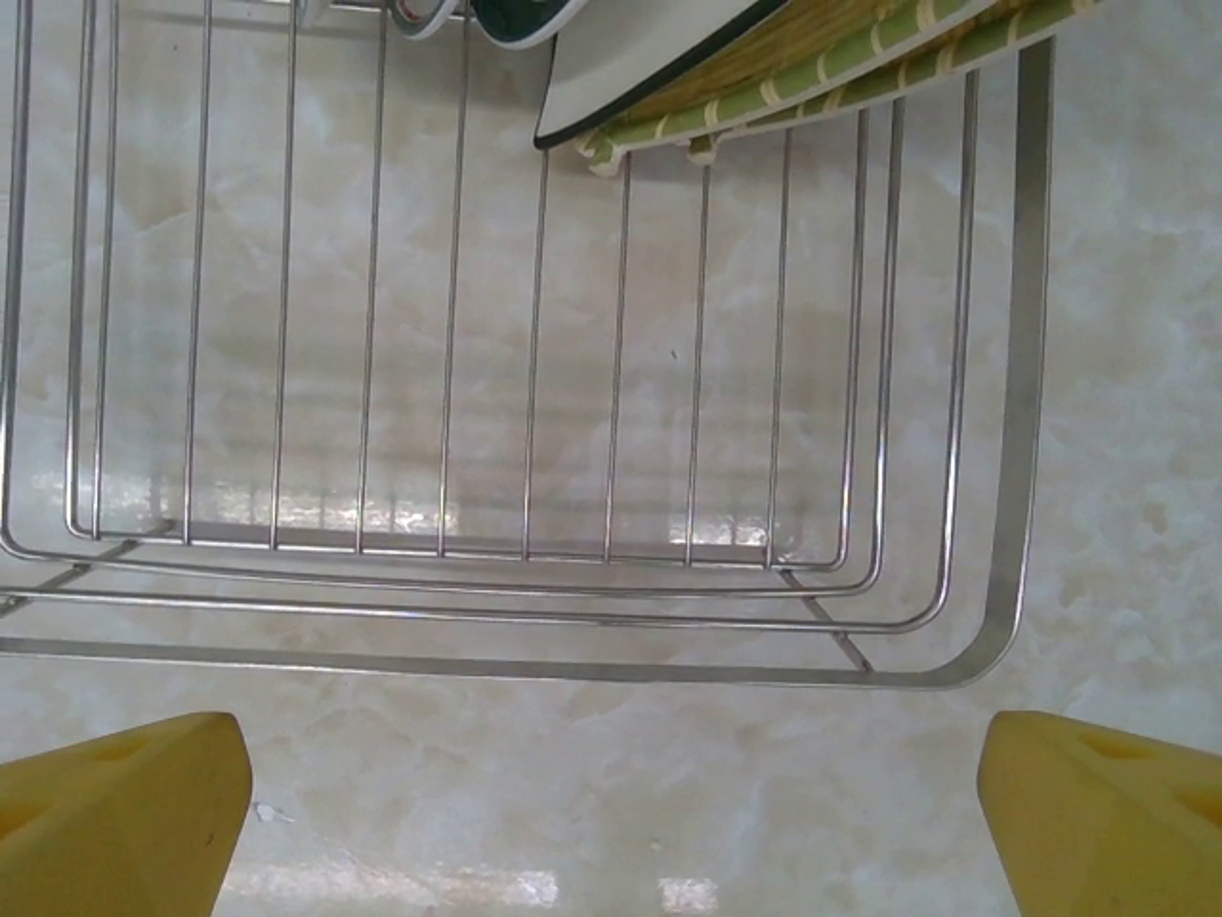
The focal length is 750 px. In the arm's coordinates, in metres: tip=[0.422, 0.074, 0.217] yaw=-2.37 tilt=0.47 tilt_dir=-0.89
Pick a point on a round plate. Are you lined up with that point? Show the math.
Round plate: pixel (516, 27)
Where the gripper would land: (586, 566)
Gap right in the image ≈ -0.024 m
Gap up in the image ≈ 0.175 m
Image right, in the arm's axes = (cos(yaw), sin(yaw)) = (cos(-2.37), sin(-2.37)) = (-0.717, -0.697)
Image up, in the arm's axes = (-sin(yaw), cos(yaw)) = (0.697, -0.717)
Move = gap right · image right + gap up · image up = -0.024 · (-0.717, -0.697) + 0.175 · (0.697, -0.717) = (0.139, -0.109) m
Target = tip + move = (0.422, 0.074) + (0.139, -0.109) = (0.561, -0.035) m
Distance to move = √(0.139² + (-0.109)²) = 0.177 m
Lined up (within 0.02 m)? 0.177 ≥ 0.02, so no
